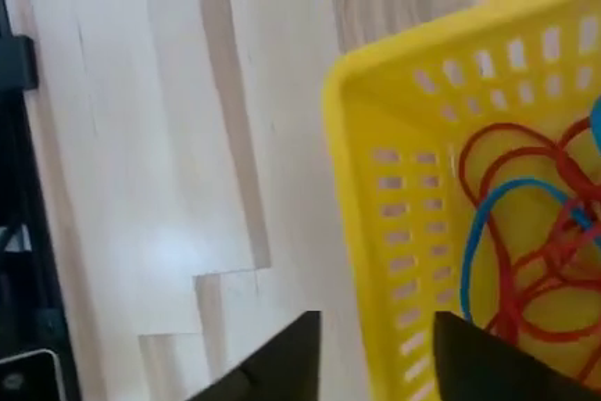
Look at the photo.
Query: Given the gripper's current pointing direction, how far ahead of the fingertips is the yellow basket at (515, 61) (centimeters)? Leave out the unit.
Result: 1.2
Query: Gripper needs to go left or right to reach the yellow basket?
Result: right
